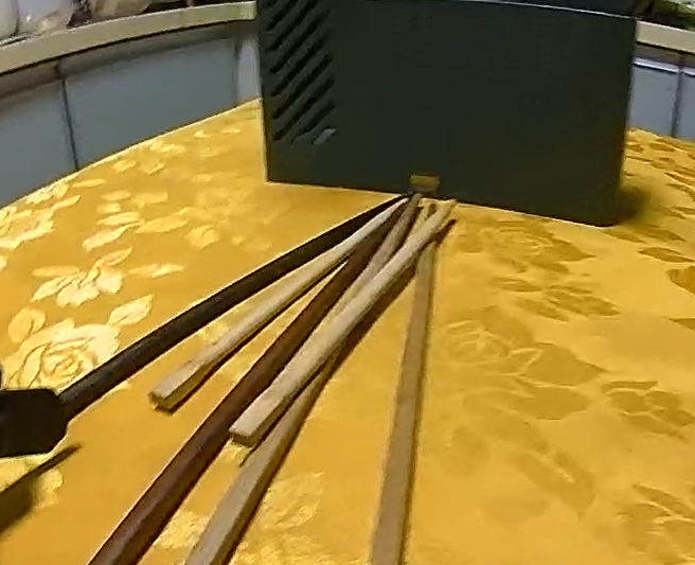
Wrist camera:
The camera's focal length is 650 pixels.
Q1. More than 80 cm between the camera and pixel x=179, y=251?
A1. No.

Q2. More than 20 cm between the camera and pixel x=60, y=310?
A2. Yes.

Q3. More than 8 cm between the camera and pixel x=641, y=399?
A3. Yes.

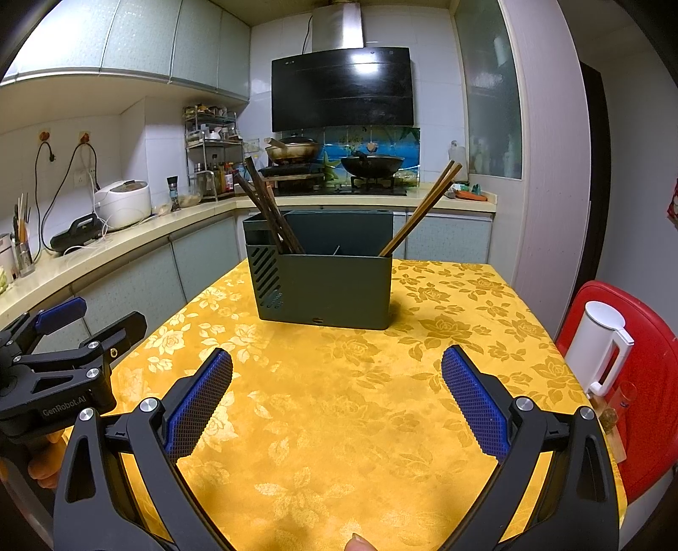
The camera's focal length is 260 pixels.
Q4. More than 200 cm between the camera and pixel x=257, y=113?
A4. No.

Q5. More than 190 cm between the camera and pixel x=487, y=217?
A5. No.

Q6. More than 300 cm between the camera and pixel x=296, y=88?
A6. No.

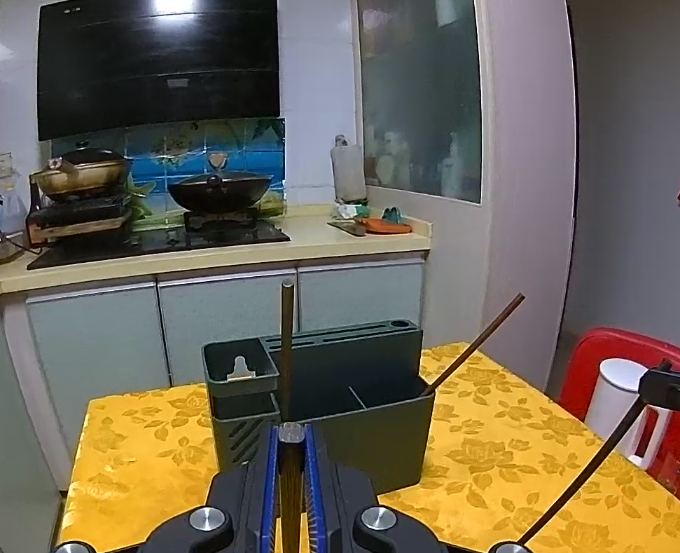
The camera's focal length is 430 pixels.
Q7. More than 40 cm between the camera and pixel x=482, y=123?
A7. Yes.

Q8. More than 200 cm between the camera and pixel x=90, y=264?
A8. No.

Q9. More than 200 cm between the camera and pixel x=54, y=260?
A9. No.

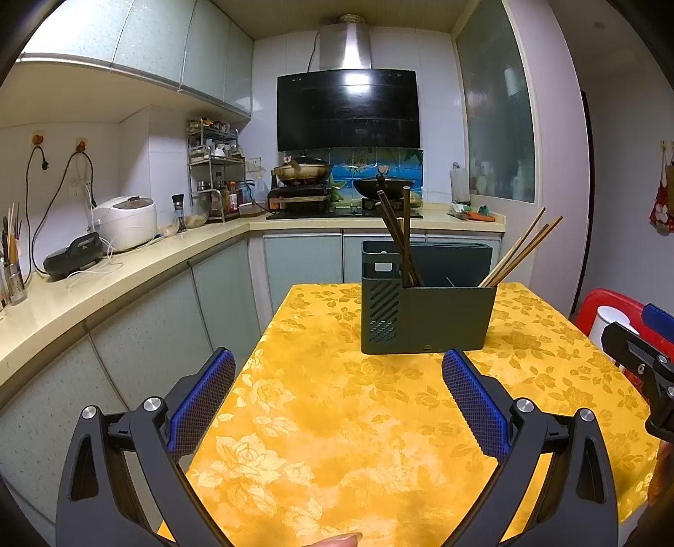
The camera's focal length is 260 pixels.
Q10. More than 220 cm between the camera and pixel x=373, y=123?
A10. No.

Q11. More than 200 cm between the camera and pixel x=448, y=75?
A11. No.

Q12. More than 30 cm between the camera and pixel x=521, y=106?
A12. Yes.

